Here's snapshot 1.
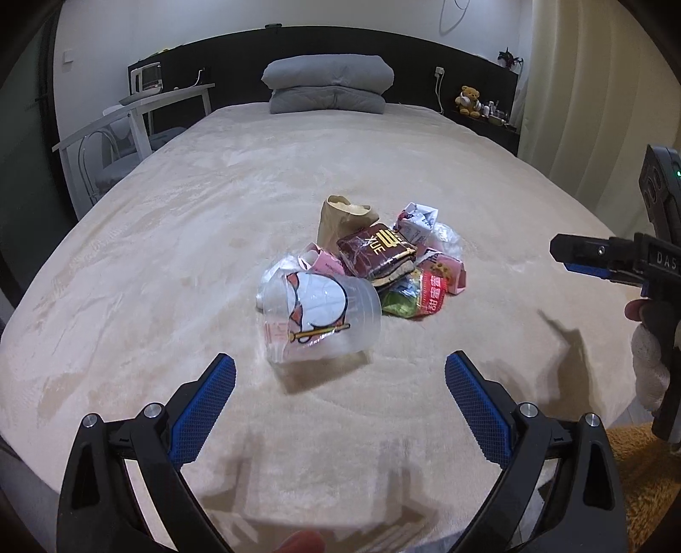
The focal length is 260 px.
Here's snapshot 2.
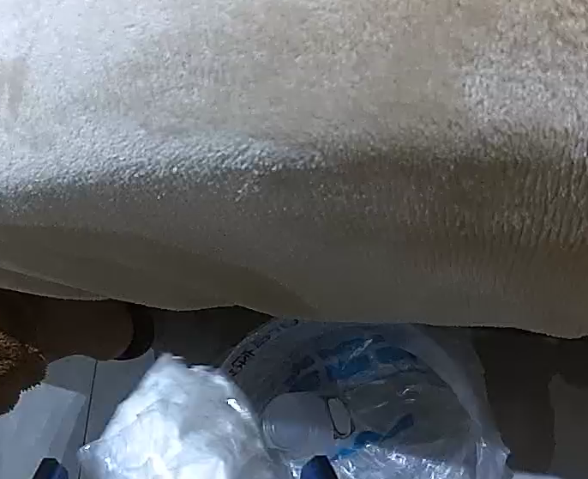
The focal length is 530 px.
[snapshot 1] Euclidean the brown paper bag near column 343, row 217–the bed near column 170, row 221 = 28.9cm
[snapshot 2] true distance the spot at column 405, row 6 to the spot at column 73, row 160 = 9.4cm
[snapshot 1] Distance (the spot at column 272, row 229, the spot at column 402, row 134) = 69.9cm
